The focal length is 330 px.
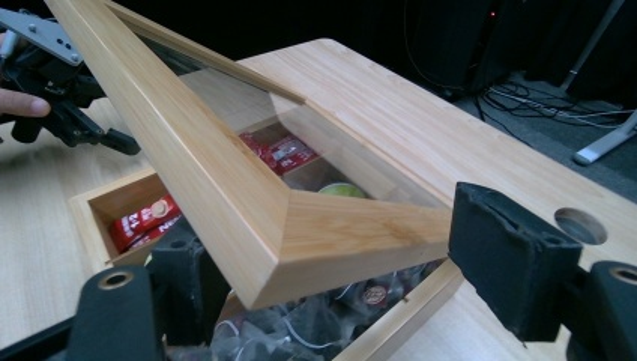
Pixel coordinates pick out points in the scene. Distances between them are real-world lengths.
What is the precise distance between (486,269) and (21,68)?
1.386 ft

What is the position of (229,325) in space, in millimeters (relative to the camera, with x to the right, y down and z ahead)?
(-56, 92, 206)

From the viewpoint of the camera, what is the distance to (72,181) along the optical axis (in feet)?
1.213

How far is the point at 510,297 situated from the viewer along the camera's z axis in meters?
0.073

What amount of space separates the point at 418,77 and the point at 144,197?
1.619 m

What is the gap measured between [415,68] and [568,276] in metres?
1.719

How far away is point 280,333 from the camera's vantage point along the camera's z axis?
205mm

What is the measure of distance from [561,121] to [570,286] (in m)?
1.997

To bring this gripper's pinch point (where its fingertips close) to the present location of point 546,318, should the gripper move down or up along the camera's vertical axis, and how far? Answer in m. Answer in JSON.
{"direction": "down", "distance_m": 0.023}

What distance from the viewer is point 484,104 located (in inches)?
68.20

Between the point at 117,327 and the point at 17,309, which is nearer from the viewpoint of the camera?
the point at 117,327

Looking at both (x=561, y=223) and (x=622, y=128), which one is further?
(x=622, y=128)

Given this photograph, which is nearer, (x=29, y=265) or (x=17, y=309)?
(x=17, y=309)

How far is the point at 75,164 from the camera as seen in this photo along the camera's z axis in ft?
1.273

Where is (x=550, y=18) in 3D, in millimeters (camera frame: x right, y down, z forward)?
(1262, -876, 1758)

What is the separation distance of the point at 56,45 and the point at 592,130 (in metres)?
2.054

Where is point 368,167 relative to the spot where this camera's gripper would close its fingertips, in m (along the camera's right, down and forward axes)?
(0.036, -0.018, 0.178)

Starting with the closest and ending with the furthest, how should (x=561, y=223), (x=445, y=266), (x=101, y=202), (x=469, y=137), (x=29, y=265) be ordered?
(x=445, y=266), (x=101, y=202), (x=29, y=265), (x=561, y=223), (x=469, y=137)

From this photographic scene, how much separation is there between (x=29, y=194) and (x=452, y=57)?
1.634 meters

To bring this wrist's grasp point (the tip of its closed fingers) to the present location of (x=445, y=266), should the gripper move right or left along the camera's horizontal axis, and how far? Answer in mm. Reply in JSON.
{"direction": "right", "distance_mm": 78}

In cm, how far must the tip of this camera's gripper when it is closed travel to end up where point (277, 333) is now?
13.3

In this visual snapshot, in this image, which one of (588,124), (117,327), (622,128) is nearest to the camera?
(117,327)

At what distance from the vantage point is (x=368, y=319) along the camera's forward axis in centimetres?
21.9

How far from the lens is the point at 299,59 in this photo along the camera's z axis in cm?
60.3

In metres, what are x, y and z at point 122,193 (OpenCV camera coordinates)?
(-0.162, 0.011, 0.269)

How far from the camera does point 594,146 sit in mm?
1442

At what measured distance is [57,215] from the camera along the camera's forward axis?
33.4cm
